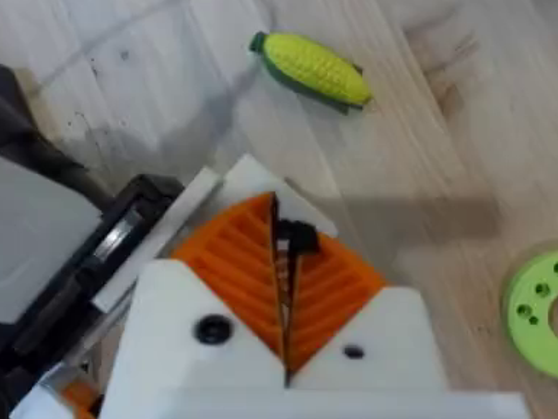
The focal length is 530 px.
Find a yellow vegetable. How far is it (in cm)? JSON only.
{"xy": [309, 70], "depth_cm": 37.0}
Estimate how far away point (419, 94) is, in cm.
39.0
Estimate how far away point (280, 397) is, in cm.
11.1
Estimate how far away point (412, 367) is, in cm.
13.3
